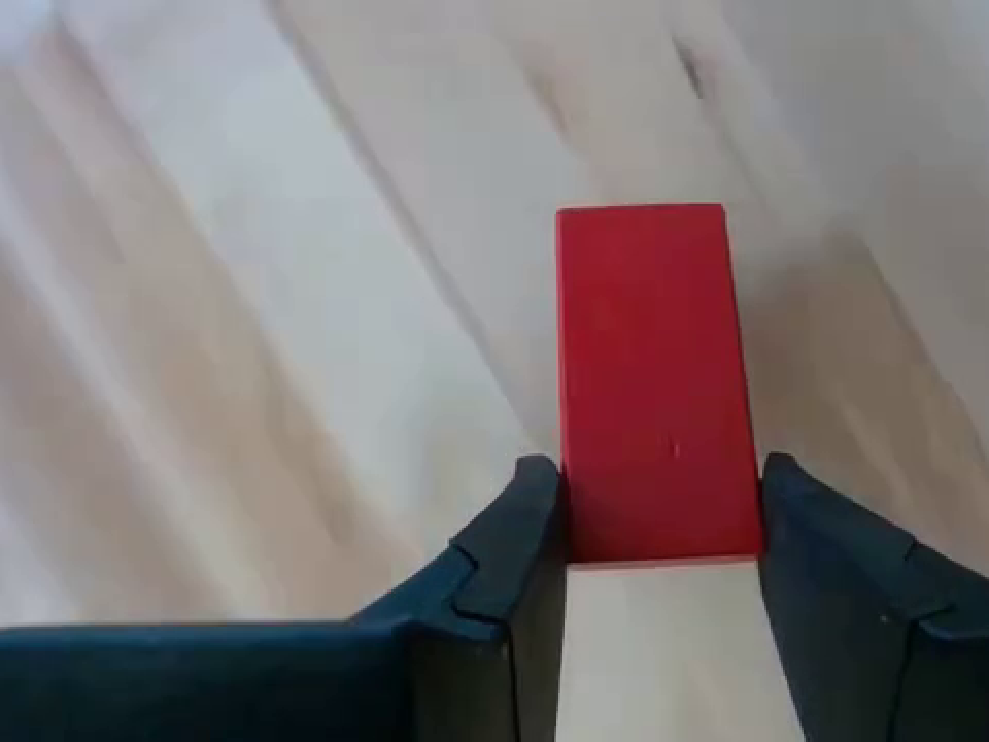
the red bar block width: 0.029 metres
depth of the red bar block: 0.101 metres
the red bar block maximum length: 0.058 metres
